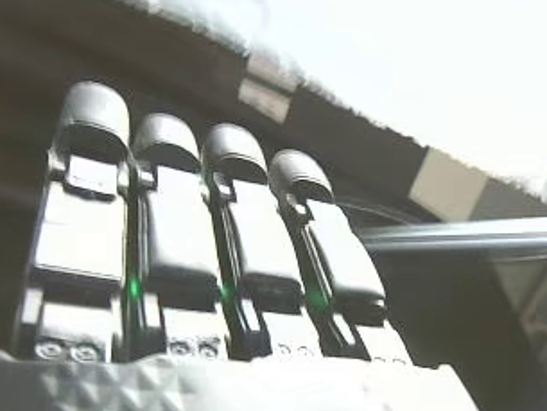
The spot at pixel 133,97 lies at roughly 91.8 cm from the camera.
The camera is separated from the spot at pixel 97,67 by 91.4 cm.
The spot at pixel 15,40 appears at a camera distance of 87.2 cm.
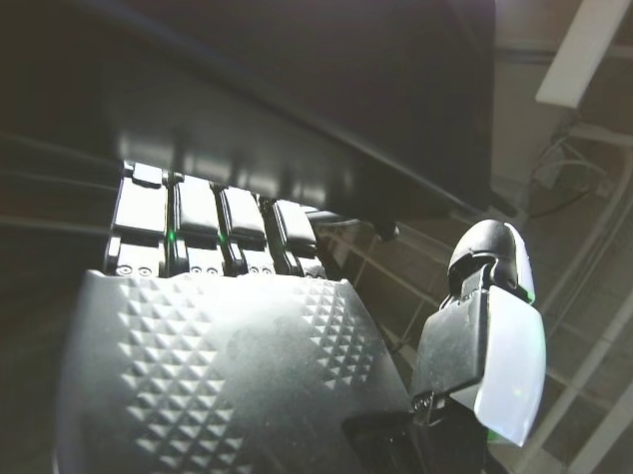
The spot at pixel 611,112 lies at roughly 158.2 cm from the camera.
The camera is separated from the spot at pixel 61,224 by 58.6 cm.
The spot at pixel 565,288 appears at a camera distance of 184.8 cm.
